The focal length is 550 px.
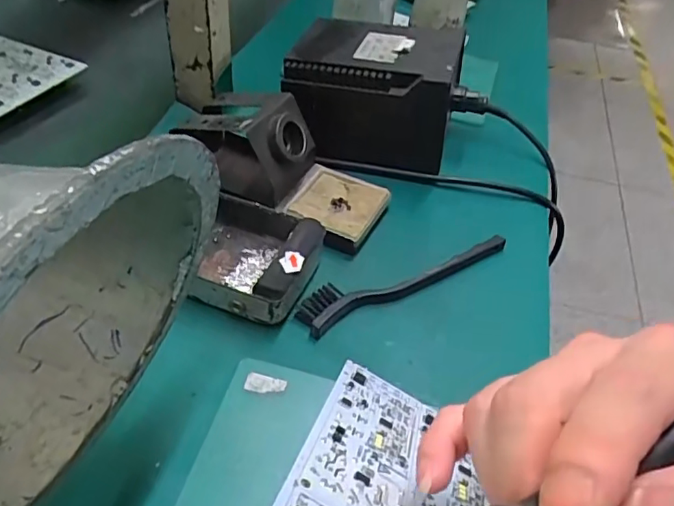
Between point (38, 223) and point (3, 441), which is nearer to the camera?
point (38, 223)

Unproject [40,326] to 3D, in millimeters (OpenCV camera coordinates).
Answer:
(-133, 33, 246)

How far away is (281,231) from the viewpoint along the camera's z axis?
1.288ft

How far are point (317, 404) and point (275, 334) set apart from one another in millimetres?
57

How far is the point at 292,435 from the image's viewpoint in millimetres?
293

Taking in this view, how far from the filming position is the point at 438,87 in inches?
16.67

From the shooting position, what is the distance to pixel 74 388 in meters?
0.252

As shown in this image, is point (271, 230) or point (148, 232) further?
point (271, 230)

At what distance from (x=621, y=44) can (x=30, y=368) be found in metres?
2.508

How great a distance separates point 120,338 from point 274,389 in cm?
9.1

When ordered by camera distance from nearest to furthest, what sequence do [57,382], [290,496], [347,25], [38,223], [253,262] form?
[38,223], [290,496], [57,382], [253,262], [347,25]

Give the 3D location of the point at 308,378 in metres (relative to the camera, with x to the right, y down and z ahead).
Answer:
(-0.016, 0.073, 0.317)

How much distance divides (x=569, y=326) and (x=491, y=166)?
95.7 centimetres

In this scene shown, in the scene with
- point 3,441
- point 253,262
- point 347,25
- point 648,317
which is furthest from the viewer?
point 648,317

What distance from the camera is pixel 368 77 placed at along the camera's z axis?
426 mm

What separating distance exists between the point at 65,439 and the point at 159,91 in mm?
348

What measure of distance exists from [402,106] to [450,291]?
0.538 ft

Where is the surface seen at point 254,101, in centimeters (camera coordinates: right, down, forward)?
(-6.3, -11.7, 42.0)

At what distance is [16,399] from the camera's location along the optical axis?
23.6 cm

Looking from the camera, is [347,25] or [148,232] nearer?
[148,232]

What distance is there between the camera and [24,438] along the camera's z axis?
233mm

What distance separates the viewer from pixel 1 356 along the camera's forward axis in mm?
236

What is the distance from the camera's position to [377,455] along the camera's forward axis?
233 mm
